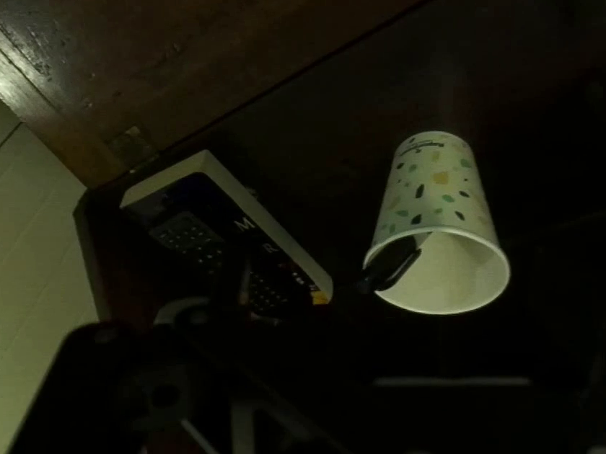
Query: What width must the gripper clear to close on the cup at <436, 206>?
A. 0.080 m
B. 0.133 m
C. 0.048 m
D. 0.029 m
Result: A. 0.080 m
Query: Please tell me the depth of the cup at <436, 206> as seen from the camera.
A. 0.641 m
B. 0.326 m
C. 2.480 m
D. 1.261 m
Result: B. 0.326 m
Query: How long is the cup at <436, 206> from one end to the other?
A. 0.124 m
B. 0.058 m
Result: A. 0.124 m
